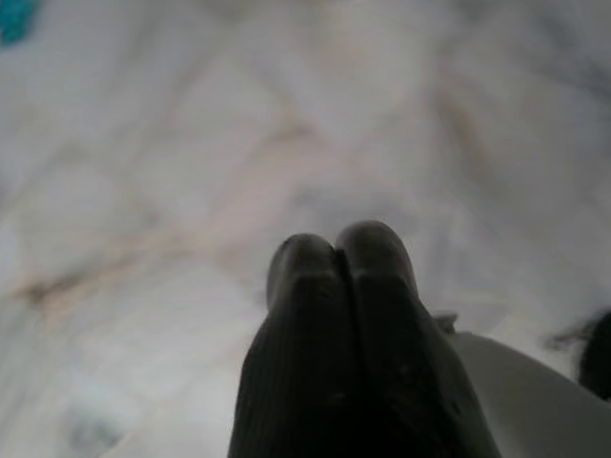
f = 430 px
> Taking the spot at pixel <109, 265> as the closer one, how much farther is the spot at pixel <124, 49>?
About 121 mm.
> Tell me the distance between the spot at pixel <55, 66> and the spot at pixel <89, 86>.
~75 mm
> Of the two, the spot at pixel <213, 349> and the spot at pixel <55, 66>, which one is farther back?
The spot at pixel <55, 66> lies farther out.
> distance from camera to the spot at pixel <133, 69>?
Around 779 mm.
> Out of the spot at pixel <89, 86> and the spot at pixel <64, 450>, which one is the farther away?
That would be the spot at pixel <89, 86>.
